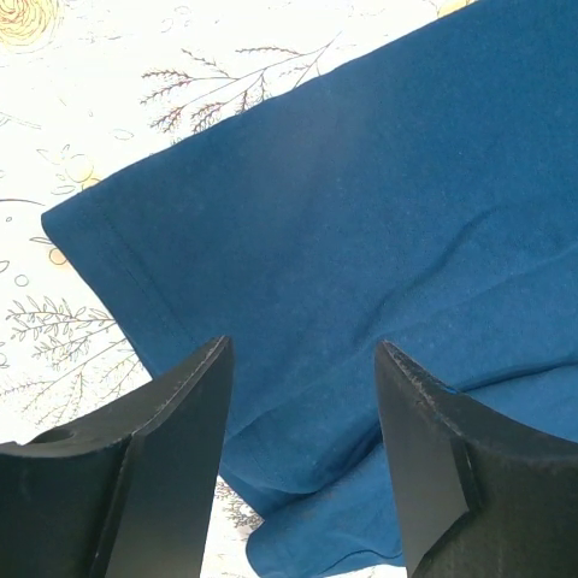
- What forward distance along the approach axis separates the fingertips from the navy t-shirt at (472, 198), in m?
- Roughly 0.085m
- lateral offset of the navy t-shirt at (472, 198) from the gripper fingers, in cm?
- Right 7.5cm
